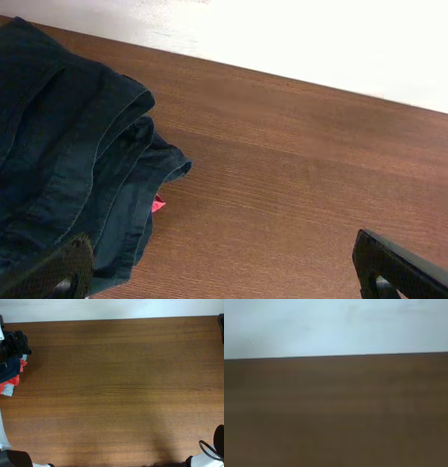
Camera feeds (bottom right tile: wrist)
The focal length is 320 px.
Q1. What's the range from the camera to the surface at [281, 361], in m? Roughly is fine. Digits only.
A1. 0.77

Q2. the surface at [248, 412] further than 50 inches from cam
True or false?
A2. false

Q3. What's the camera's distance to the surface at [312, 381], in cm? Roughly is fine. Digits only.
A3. 73

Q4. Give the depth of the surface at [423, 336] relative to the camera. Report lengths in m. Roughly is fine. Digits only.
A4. 0.70

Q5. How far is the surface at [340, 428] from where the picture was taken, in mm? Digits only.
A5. 666

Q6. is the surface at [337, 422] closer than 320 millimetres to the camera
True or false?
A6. false

